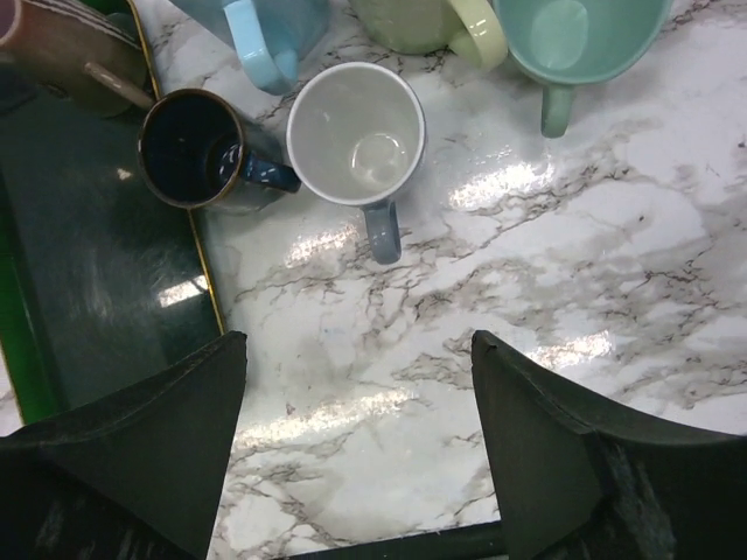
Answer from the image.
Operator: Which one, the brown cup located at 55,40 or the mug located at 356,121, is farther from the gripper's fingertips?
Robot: The brown cup
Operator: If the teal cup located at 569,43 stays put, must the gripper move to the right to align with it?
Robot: Yes
